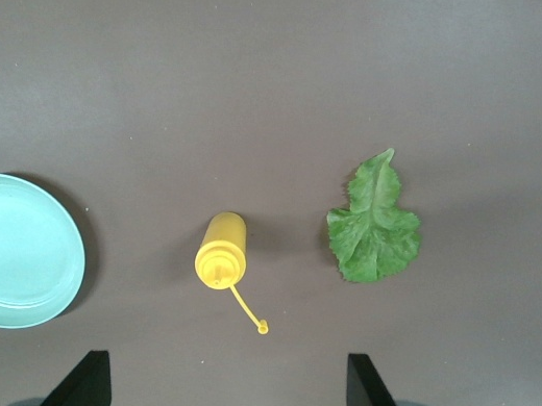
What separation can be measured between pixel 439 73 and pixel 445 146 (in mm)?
86

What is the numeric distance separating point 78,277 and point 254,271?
220mm

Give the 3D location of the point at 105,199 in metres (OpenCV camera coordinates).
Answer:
(-0.204, -0.004, 0.492)

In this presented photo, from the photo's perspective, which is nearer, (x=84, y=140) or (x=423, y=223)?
(x=84, y=140)

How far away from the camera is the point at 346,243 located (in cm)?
50.1

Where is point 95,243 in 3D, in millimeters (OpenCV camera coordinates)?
(-223, 51, 503)

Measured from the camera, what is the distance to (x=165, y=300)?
0.523 meters

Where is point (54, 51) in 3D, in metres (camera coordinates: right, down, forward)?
(-0.246, -0.173, 0.454)

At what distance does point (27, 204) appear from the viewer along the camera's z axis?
1.576ft

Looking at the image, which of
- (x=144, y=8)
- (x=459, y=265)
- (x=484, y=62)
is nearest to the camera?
(x=144, y=8)

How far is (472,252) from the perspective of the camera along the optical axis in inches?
20.92

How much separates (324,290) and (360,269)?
0.056 m

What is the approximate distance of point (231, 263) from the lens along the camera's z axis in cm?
36.0

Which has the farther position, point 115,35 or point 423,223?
point 423,223

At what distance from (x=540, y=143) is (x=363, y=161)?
0.221m

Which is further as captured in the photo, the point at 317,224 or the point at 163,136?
the point at 317,224

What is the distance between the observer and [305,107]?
0.482m

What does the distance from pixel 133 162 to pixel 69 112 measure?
93mm

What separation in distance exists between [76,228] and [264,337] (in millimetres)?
279

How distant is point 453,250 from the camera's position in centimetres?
52.9

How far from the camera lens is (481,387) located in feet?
1.888

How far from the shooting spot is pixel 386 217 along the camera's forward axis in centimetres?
49.3

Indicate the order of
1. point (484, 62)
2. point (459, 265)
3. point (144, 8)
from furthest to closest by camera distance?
point (459, 265) > point (484, 62) > point (144, 8)
